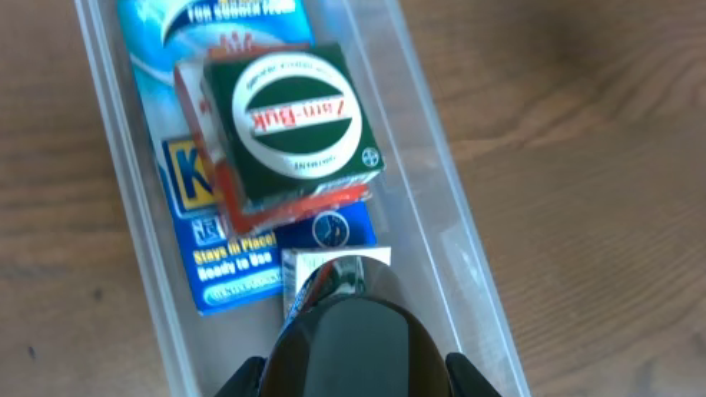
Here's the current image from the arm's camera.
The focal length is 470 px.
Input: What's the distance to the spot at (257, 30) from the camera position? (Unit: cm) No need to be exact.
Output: Close to 27 cm.
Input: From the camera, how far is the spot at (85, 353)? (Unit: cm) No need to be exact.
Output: Roughly 22 cm.
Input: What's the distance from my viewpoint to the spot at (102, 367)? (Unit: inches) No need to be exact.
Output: Roughly 9 in from the viewpoint.
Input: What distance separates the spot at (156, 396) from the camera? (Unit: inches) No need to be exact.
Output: Roughly 9 in.
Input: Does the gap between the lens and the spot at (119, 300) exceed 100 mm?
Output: Yes.
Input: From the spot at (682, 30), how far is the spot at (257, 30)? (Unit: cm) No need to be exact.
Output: 43 cm
